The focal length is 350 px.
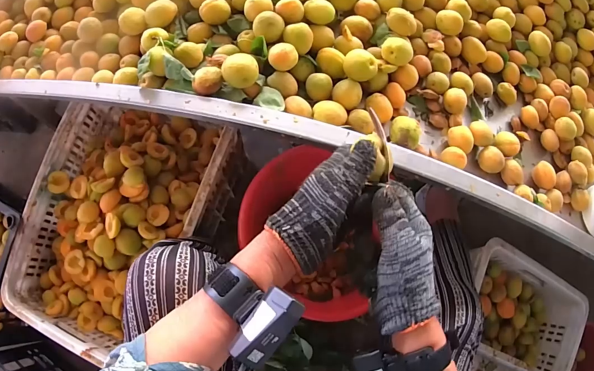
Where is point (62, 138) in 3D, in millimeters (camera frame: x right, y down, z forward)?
(-464, -117, 580)

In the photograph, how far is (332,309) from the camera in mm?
599

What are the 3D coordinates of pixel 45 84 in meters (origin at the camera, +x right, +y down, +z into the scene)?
(-0.360, -0.172, 0.402)

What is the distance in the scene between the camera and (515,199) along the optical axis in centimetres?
39.3

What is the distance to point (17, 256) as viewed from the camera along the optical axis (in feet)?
1.654

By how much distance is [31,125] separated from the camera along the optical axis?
0.810 m

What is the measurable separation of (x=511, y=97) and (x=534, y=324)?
524 mm

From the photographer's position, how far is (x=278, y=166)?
574 mm

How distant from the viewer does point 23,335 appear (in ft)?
2.221

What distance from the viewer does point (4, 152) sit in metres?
0.797

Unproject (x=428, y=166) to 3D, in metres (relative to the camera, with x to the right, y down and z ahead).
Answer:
(0.159, -0.028, 0.397)

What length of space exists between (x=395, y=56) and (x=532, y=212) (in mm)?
273

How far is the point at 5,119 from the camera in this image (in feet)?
2.502

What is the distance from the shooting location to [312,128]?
39.6 centimetres

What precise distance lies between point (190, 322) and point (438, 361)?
0.749 feet
